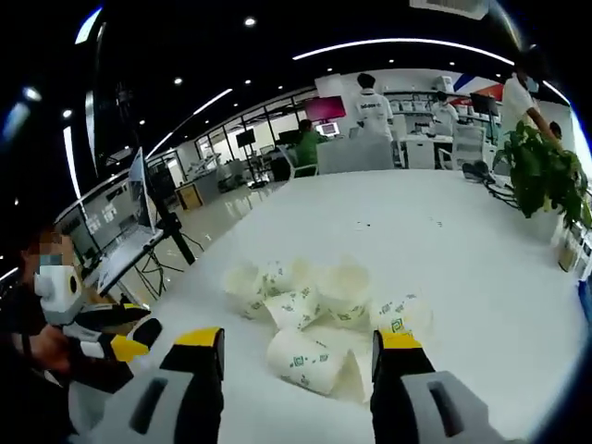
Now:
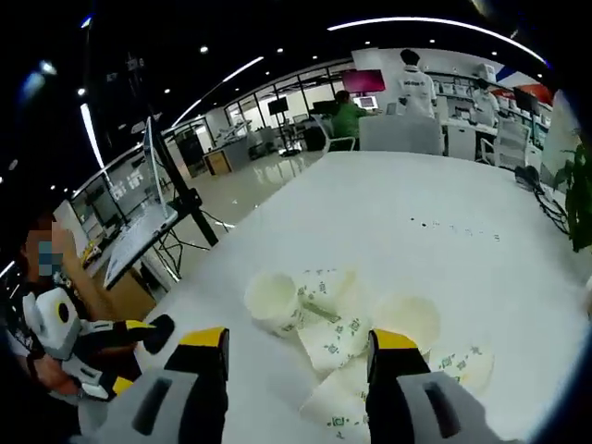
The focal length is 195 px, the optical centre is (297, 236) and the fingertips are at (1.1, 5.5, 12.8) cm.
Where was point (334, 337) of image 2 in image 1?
[289, 300]
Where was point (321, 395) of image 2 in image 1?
[282, 341]
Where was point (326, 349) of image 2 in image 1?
[283, 309]
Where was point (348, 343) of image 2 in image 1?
[302, 305]
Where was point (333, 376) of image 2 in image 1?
[291, 327]
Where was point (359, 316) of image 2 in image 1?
[309, 287]
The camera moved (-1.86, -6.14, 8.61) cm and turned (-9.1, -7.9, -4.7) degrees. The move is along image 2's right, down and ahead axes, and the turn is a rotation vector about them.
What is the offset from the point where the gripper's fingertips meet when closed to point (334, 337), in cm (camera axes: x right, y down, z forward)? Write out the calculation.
Same point in image 1: (289, 300)
Lens distortion: too large to triangulate
Depth by eye ≈ 19.0 cm
Right of the camera ≈ 4.1 cm
Down from the camera ≈ 11.0 cm
Offset = (right, down, depth) - fingertips = (4.1, 11.0, 19.0) - (1.1, 5.5, 12.8) = (3.0, 5.5, 6.2) cm
Between the fingers? no
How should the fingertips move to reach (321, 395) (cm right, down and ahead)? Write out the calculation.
Same point in image 1: (282, 341)
Lens distortion: too large to triangulate
Depth by eye ≈ 13.6 cm
Right of the camera ≈ 2.3 cm
Down from the camera ≈ 14.8 cm
Offset = (right, down, depth) - fingertips = (2.3, 14.8, 13.6) - (1.1, 5.5, 12.8) = (1.2, 9.3, 0.8) cm
Between the fingers? no
